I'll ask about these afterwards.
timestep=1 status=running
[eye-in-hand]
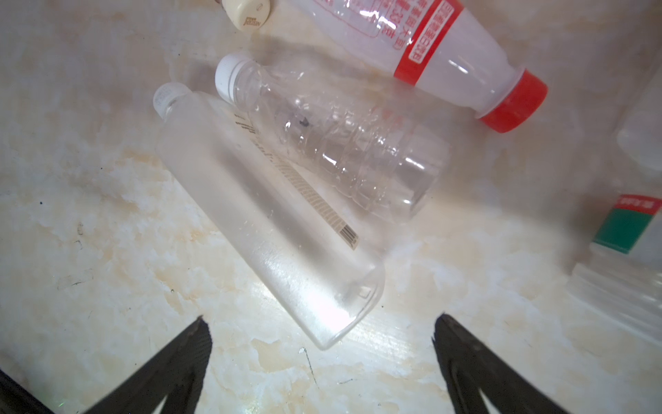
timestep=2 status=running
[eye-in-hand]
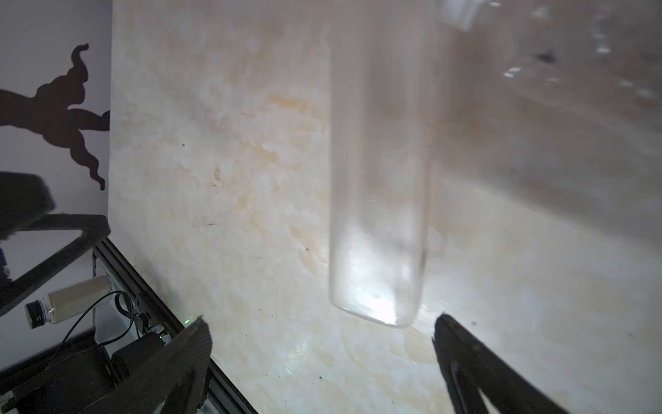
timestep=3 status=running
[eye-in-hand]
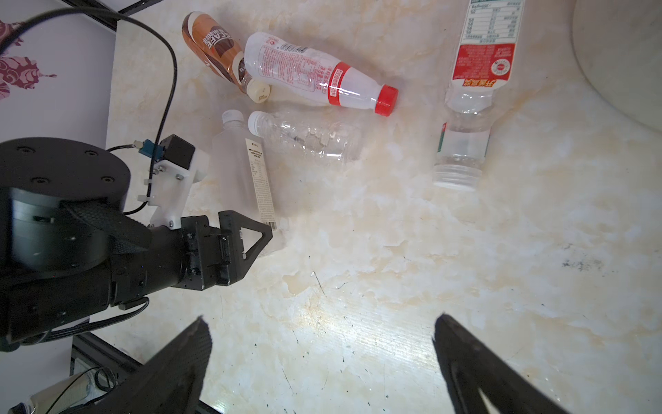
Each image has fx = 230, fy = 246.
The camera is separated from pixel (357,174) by 29.7 cm.
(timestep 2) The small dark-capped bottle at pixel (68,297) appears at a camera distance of 42.5 cm.
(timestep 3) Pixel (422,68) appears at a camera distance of 27.1 cm.
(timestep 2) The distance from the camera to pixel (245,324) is 28.5 cm.
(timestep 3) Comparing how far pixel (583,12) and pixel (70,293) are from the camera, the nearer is pixel (70,293).
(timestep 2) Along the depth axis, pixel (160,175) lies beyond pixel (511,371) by 27.7 cm.
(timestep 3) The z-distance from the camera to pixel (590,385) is 20.1 cm.
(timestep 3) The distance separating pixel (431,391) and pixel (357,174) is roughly 24.0 cm.
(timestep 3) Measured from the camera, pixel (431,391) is 25.1 cm away.
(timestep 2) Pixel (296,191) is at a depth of 22.3 cm.
